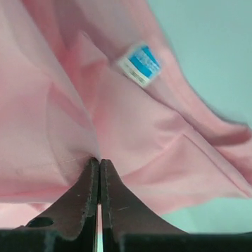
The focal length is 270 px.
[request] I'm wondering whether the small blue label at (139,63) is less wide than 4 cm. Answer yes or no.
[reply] Yes.
